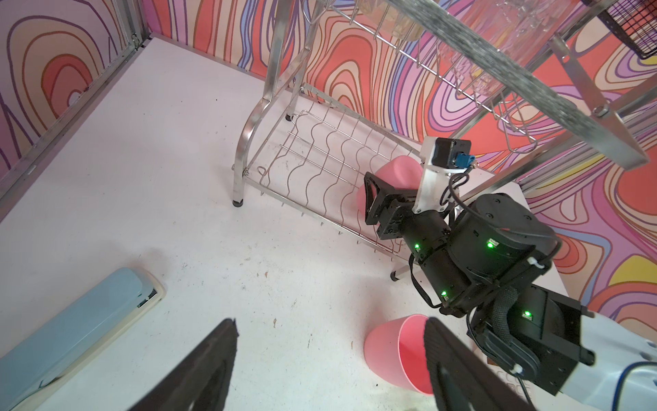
- the light blue flat case at pixel [71, 320] distance from viewpoint (meters): 0.208
- the pink cup at pixel [394, 172] distance from viewpoint (meters): 0.342
- the pink cup at pixel [394, 172] lateral position vs fingertips (meters; count right as positive): 0.100
- the light blue flat case at pixel [71, 320] left-right relation to gripper: left
